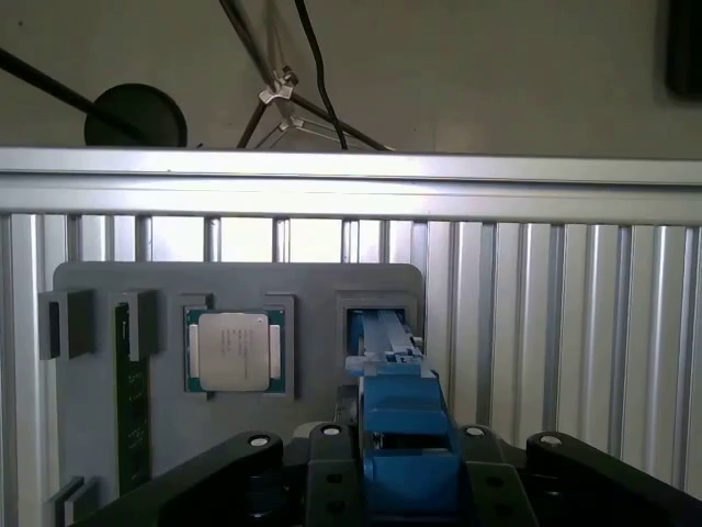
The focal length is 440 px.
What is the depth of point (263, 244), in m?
0.251
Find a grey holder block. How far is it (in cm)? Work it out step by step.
Position in the image: (67, 312)
Opposite edges: (66, 291), (68, 358)
Span in the image = sqrt((68 - 66)^2 + (358 - 291)^2) = 67 px
True span: about 3.5 cm
Depth = focal length * true span / span in the image = 440 * 3.5 / 67 = 23.0 cm
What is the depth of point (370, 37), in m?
1.077
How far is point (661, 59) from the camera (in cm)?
108.8
